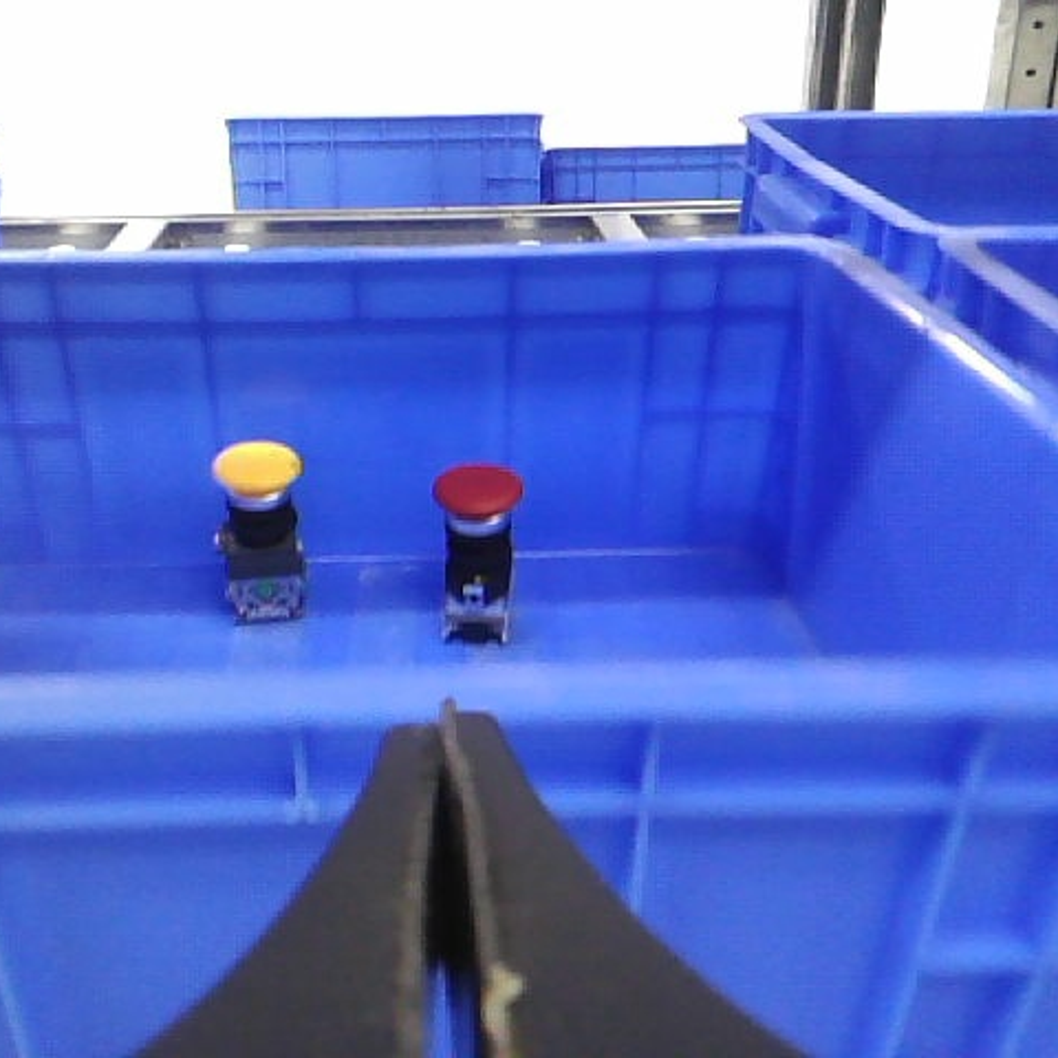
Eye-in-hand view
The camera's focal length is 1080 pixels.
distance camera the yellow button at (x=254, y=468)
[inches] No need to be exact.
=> 18 in
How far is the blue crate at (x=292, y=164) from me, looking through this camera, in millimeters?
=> 1193 mm
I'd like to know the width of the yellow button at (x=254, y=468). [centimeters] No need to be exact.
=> 4 cm
